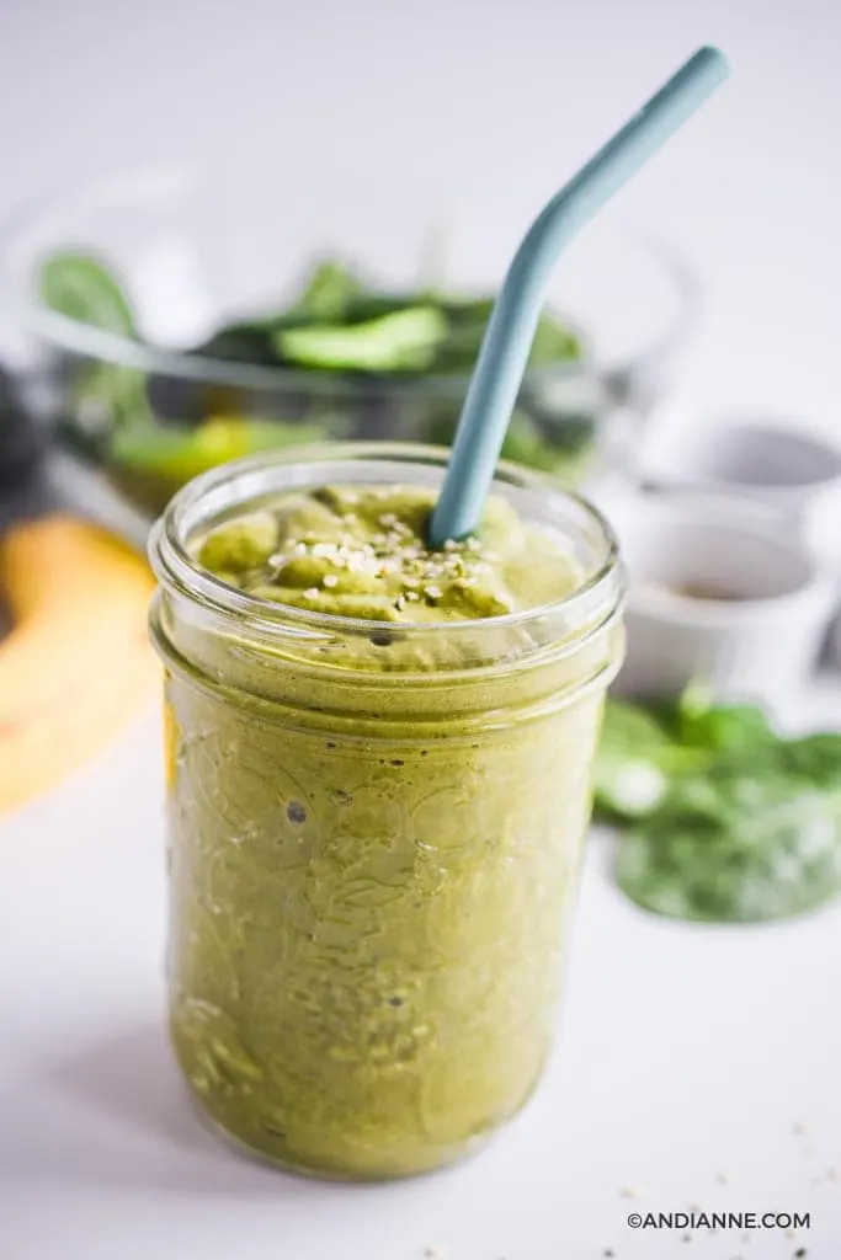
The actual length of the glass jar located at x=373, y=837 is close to 12.9 cm.
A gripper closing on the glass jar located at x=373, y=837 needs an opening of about 7.3 cm.
